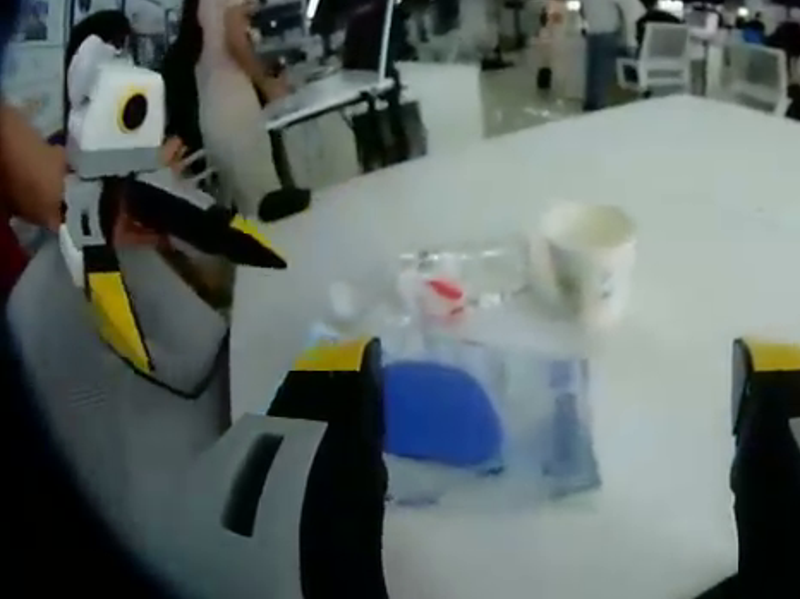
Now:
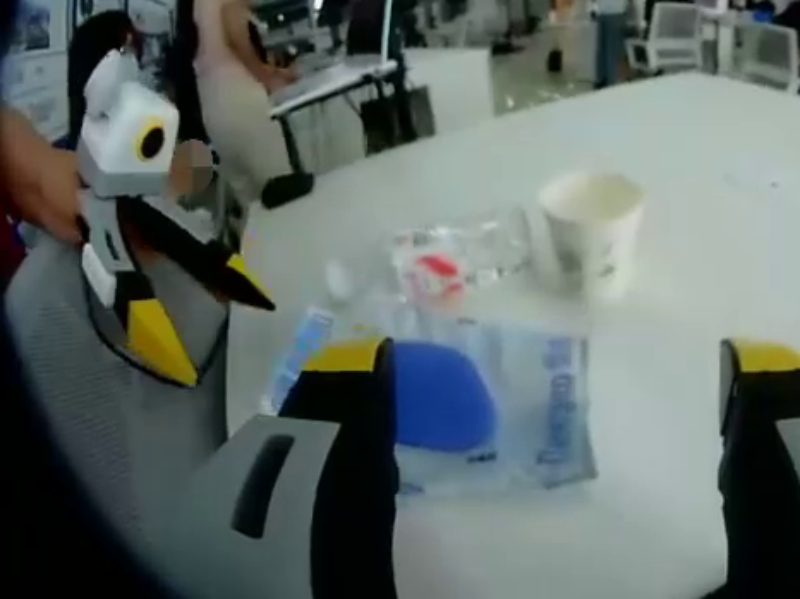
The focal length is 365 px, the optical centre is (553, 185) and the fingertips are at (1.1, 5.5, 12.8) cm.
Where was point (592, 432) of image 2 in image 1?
[595, 446]
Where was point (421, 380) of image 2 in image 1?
[429, 398]
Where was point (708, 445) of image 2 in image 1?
[705, 456]
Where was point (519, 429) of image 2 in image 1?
[526, 445]
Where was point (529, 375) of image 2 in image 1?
[534, 393]
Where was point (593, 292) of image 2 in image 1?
[591, 316]
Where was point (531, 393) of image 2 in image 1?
[536, 411]
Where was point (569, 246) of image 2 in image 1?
[568, 272]
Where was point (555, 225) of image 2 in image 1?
[555, 253]
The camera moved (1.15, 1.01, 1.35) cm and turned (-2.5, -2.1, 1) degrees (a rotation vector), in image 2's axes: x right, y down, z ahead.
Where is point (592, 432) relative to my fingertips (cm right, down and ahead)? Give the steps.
Same point in image 1: (595, 446)
Lens distortion: too large to triangulate
Depth ≈ 16.8 cm
Right of the camera ≈ 2.1 cm
Down from the camera ≈ 13.7 cm
From the fingertips = (right, down, depth) − fingertips = (2.1, 13.7, 16.8) − (1.1, 5.5, 12.8) = (1.0, 8.2, 4.0) cm
Between the fingers? no
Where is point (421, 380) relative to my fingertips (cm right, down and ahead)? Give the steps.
Same point in image 1: (429, 398)
Lens distortion: noticeable, but triangulation still works here
With the camera's turn undone = (429, 398) rotated by (2.5, 2.1, -1) degrees = (450, 377)
Disparity in x = 450 − 421 = 29 px
Pixels from centre = 450 − 553 = -103 px
Depth = (focal length × move right − pixels from centre × move ahead) / disparity = (365 × 1.15 − (-103) × 1.35) / 29 = (419.75 − (-139.05)) / 29 = 558.8 / 29 = 19.3 cm
Right of the camera ≈ -8.2 cm
Down from the camera ≈ 12.2 cm
From the fingertips = (right, down, depth) − fingertips = (-8.2, 12.2, 19.3) − (1.1, 5.5, 12.8) = (-9.3, 6.7, 6.5) cm
Between the fingers? no
